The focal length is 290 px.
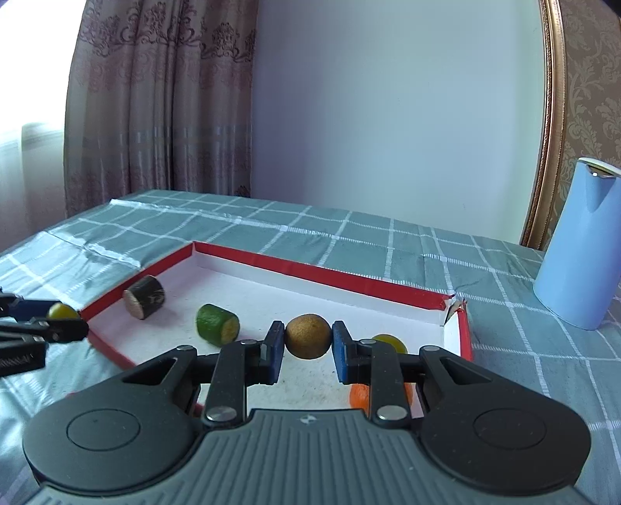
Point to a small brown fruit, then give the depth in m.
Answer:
(309, 336), 0.124 m

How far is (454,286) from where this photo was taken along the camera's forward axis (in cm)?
35.8

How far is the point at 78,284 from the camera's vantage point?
0.291 meters

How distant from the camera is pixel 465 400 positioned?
5.6cm

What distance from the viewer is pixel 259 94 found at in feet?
3.890

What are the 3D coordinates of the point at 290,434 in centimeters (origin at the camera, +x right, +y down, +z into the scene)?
(-0.3, 3.5, 5.1)

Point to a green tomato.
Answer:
(389, 340)

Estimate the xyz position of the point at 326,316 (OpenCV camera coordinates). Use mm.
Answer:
(19, 57, 285)

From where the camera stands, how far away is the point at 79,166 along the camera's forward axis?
2.245 ft

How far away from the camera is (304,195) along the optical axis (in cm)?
126.1

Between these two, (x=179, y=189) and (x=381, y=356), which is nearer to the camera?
(x=381, y=356)

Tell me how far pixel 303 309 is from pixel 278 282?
4.8 cm

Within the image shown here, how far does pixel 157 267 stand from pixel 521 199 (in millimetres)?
1044

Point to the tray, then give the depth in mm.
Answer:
(318,272), 307 mm

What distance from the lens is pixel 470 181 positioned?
0.878 metres

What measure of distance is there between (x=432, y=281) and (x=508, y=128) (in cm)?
78.2

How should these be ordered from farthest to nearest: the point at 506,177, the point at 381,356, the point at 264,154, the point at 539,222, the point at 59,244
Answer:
the point at 264,154
the point at 506,177
the point at 539,222
the point at 59,244
the point at 381,356

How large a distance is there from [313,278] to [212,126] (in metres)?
1.112

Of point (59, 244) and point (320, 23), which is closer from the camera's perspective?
point (59, 244)

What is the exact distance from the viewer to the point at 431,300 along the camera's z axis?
0.274m
